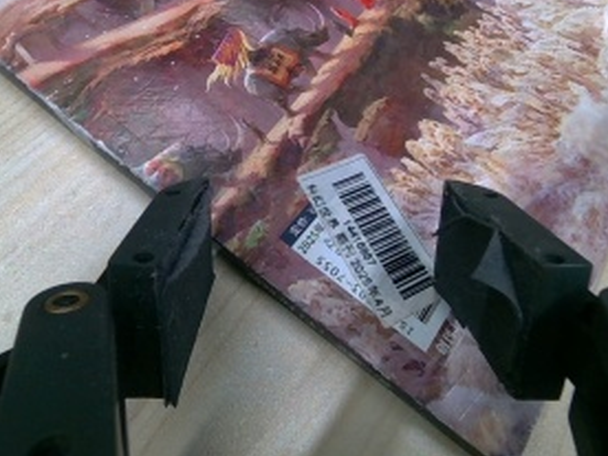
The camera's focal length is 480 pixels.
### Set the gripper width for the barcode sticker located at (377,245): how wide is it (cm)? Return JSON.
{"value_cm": 1.9}

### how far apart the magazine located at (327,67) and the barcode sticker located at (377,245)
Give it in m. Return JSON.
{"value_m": 0.054}

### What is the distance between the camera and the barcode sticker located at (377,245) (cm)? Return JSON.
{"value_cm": 11.5}

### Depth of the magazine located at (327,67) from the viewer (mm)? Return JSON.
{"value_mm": 135}

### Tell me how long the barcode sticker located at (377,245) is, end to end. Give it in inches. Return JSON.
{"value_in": 1.6}

